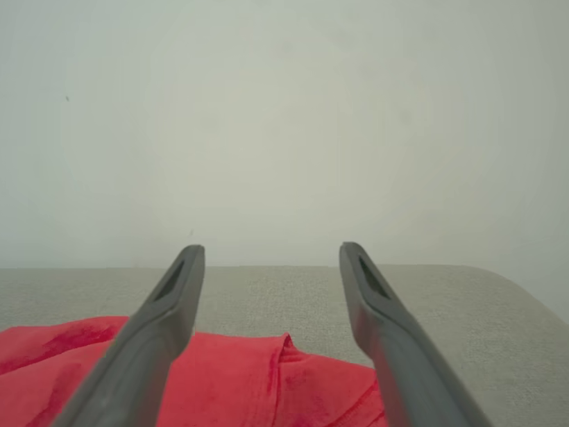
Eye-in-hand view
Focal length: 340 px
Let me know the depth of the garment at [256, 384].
22.0 centimetres

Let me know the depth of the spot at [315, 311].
36.8 centimetres

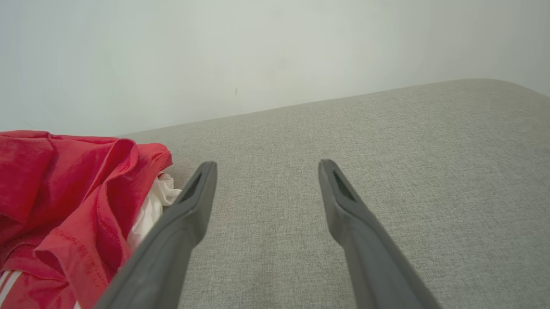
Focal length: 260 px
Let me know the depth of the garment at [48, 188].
21.6 centimetres

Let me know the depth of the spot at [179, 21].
52.9 centimetres

